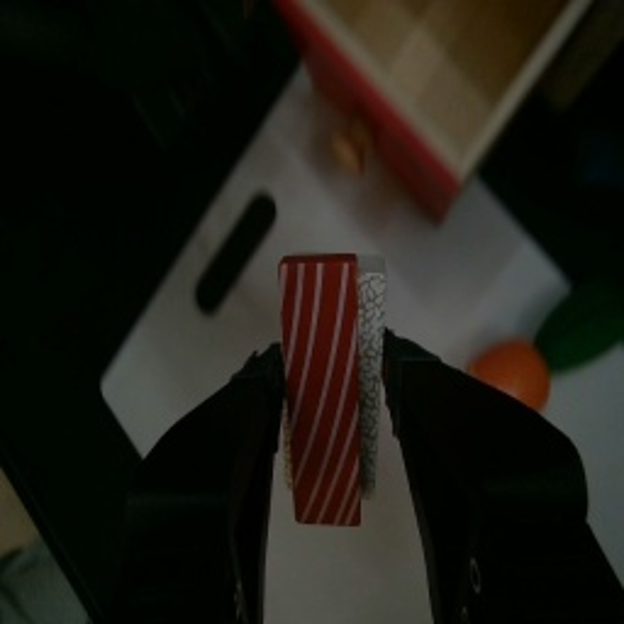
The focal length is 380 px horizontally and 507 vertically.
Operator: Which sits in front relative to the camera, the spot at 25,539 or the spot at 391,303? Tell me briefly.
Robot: The spot at 391,303 is nearer.
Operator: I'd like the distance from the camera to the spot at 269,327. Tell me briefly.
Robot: That's 266 millimeters.
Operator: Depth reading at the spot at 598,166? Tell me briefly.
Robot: The spot at 598,166 sits about 230 millimeters away.
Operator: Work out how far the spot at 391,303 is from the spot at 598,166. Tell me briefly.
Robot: That's roughly 138 millimeters.
